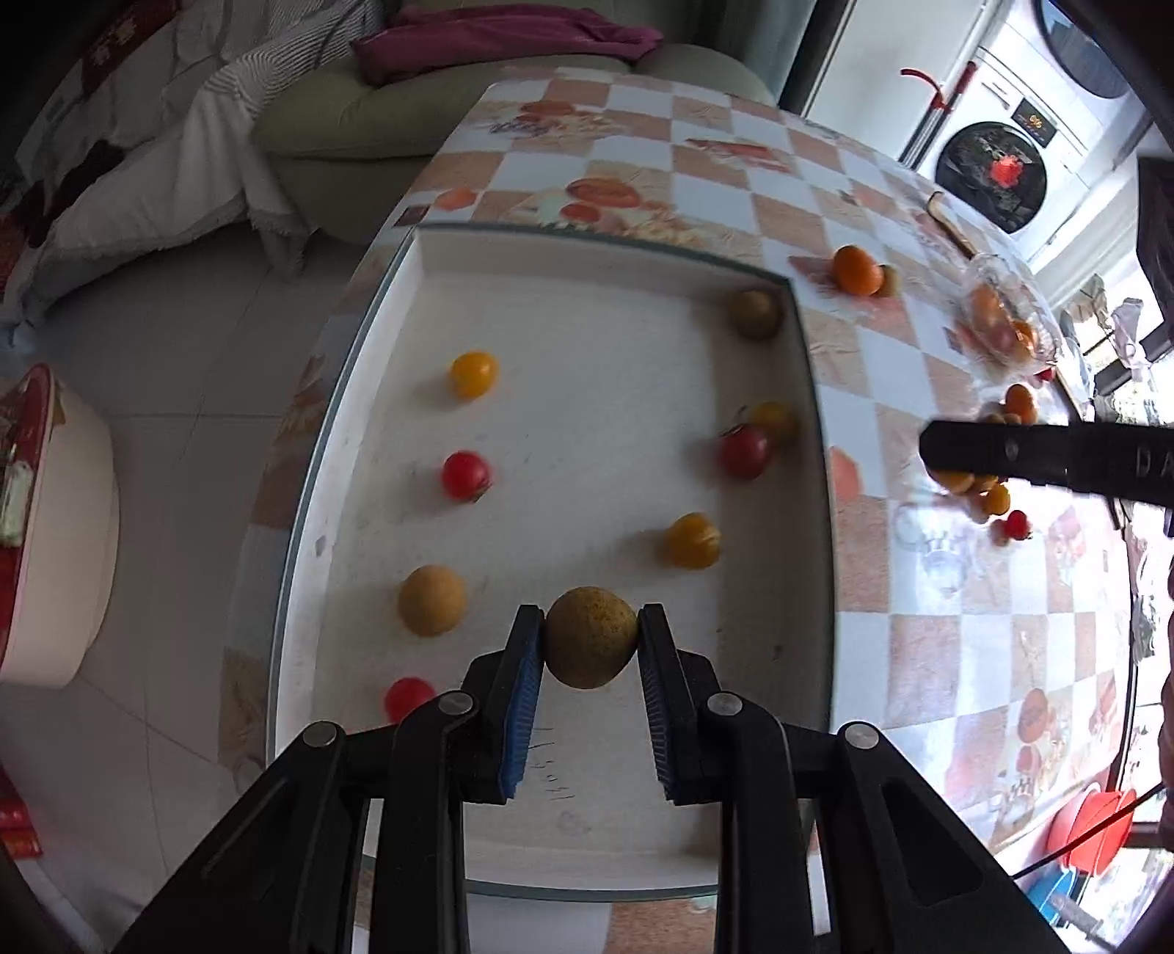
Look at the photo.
How far is the white tray from me, looking through this camera?
[A] 51.1 cm [B] 21.5 cm [C] 33.1 cm [D] 13.9 cm

B

The brown longan or the red tomato near column 464, row 475, which one's closer?
[A] the red tomato [B] the brown longan

B

how wide the red tomato near column 464, row 475 is? (Unit: cm)

2.1 cm

What depth does the camera see the yellow tomato near column 474, row 373 at?
[A] 8.8 cm [B] 18.7 cm

B

